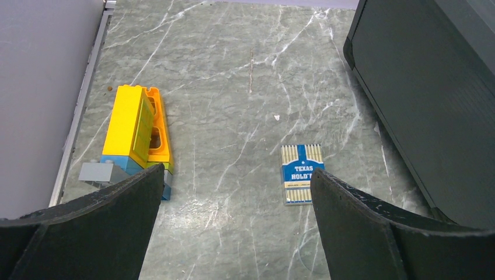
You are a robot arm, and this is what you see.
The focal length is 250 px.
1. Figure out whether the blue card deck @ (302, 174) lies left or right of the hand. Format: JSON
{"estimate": "right"}
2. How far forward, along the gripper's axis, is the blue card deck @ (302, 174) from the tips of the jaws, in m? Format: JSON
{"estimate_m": 0.122}
